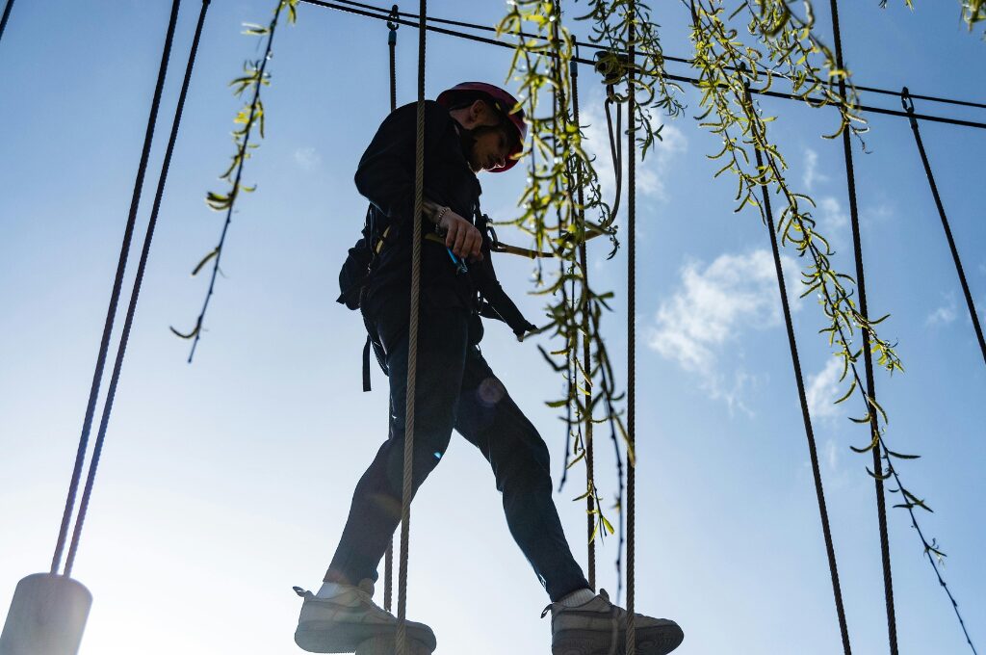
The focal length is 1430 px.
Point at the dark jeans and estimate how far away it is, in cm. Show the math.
Position in the image: (483, 428)
Edge pixels: (422, 312), (552, 600)
Span in the image = sqrt((552 - 422)**2 + (600 - 312)**2) = 316 px
Physical span ~ 94.1 cm
Distance = focal length * physical span / span in the image = 1430 * 94.1 / 316 = 425.8 cm
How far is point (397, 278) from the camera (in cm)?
433.2
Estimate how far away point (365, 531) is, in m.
4.11
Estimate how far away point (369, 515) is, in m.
4.12
